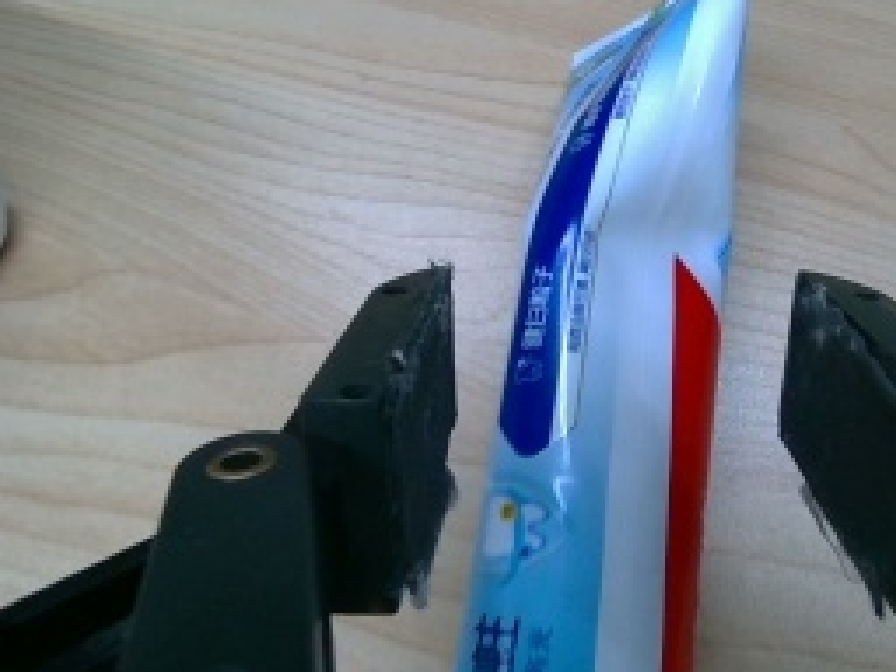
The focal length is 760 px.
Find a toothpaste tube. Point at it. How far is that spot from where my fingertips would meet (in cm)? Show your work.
Where the fingertips would meet: pixel (618, 348), depth ≈ 11.2 cm
Toothpaste tube: pixel (579, 631), depth ≈ 10.9 cm
Ahead = object depth − fingertip depth = 10.9 − 11.2 = -0.3 cm
Right of the fingertips ≈ -0.6 cm
Down from the fingertips ≈ 4.1 cm
Total distance = √(ahead² + right² + down²) = √((-0.3)² + (-0.6)² + 4.1²) = 4.2 cm
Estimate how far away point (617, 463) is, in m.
0.120
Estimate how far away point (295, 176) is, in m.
0.192
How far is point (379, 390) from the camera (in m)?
0.074
